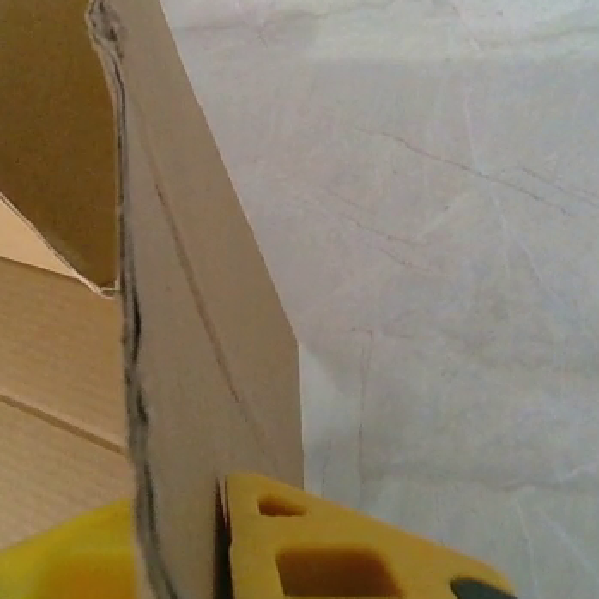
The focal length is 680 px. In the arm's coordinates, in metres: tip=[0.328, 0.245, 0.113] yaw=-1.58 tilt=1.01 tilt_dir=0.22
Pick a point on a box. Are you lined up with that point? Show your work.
Box: pixel (12, 411)
Where the gripper would land if lowered straight down: (347, 568)
Offset right in the picture ≈ -0.111 m
Offset up in the picture ≈ 0.054 m
Picture right, in the arm's axes = (cos(yaw), sin(yaw)) = (cos(-1.58), sin(-1.58)) = (-0.009, -1.000)
Picture up, in the arm's axes = (-sin(yaw), cos(yaw)) = (1.000, -0.009)
Move = offset right · picture right + offset up · picture up = -0.111 · (-0.009, -1.000) + 0.054 · (1.000, -0.009) = (0.055, 0.111) m
Goal = tip + move = (0.328, 0.245) + (0.055, 0.111) = (0.383, 0.356) m
Length of the move = √(0.055² + 0.111²) = 0.124 m
Lined up (within 0.02 m)? 0.124 ≥ 0.02, so no
